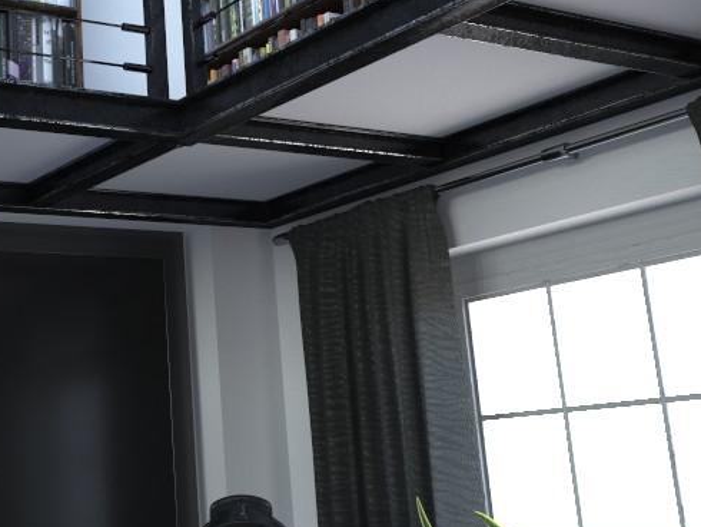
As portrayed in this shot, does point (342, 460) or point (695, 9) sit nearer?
point (695, 9)

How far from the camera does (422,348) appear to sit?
361 centimetres

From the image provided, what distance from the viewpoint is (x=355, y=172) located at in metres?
3.96

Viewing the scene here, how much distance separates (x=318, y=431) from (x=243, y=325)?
486mm

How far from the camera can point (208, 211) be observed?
4173 millimetres

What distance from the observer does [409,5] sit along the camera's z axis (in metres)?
2.47

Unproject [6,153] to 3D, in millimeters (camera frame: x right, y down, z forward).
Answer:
(-937, -293, 3381)

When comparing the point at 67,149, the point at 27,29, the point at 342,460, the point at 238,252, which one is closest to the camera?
the point at 67,149

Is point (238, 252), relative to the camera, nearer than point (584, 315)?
No

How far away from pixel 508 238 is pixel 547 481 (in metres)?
0.66

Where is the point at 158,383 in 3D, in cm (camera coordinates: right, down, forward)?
(-62, 39, 414)

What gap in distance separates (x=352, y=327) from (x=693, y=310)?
3.45 ft

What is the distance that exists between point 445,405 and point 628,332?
0.53 meters

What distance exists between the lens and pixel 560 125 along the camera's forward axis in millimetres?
3295

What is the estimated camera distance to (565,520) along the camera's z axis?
11.7 feet

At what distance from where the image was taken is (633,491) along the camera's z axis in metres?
3.40

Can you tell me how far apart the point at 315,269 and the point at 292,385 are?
1.48ft

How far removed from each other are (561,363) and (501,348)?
23 cm

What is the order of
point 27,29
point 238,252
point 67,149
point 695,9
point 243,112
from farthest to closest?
point 238,252
point 27,29
point 67,149
point 243,112
point 695,9

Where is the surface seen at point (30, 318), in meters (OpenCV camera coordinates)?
(-0.99, 0.17, 3.89)

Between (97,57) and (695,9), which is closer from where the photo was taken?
(695,9)

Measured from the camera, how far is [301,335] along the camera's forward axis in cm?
424

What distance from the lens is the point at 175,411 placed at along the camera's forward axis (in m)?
4.16
